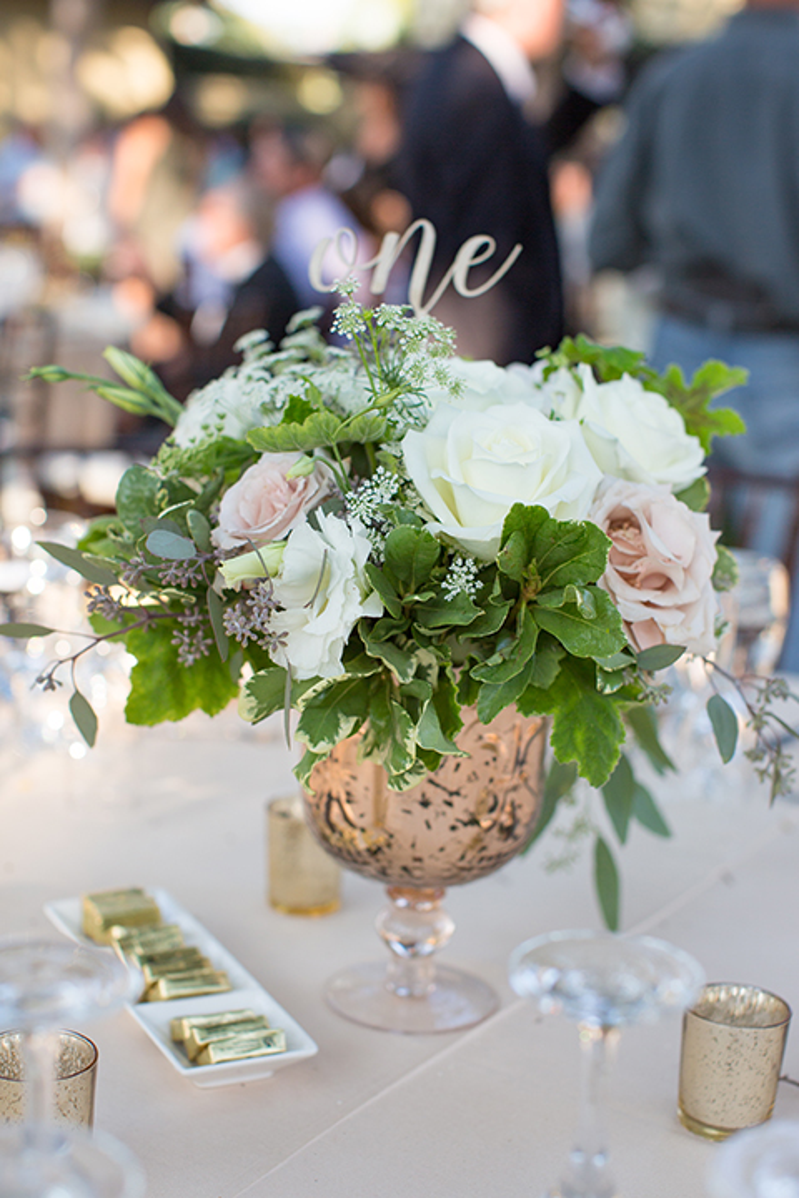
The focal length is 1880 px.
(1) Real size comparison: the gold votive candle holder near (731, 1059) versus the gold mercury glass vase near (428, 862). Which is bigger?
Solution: gold mercury glass vase
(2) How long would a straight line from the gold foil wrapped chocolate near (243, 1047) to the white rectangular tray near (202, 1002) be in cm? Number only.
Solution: 5.2
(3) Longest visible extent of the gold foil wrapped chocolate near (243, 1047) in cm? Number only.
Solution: 4.2
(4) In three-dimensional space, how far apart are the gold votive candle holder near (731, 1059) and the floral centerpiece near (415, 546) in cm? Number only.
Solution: 27.1
